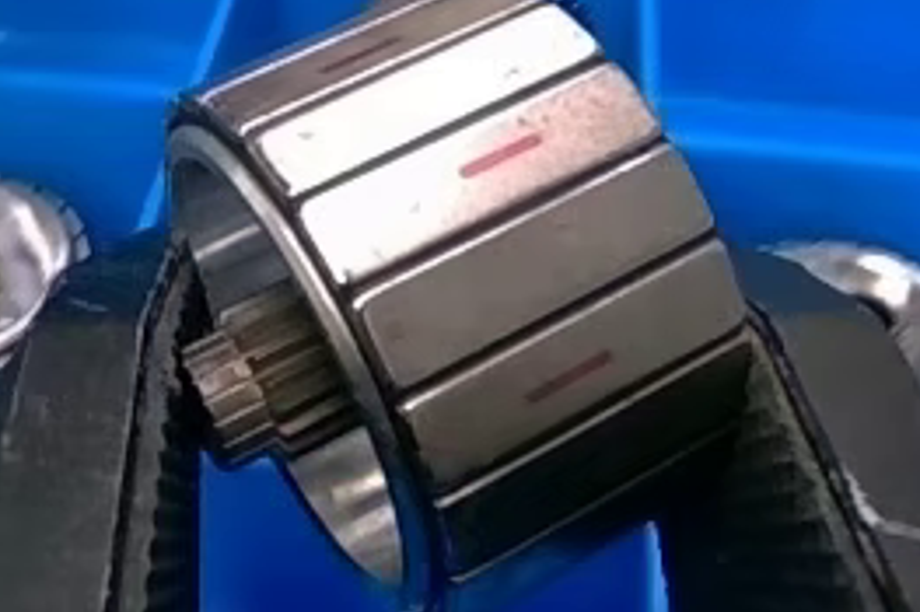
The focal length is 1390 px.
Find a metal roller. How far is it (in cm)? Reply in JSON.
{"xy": [473, 306], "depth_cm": 7.5}
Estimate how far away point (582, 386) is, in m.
0.08
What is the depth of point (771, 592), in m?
0.07
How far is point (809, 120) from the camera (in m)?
0.19
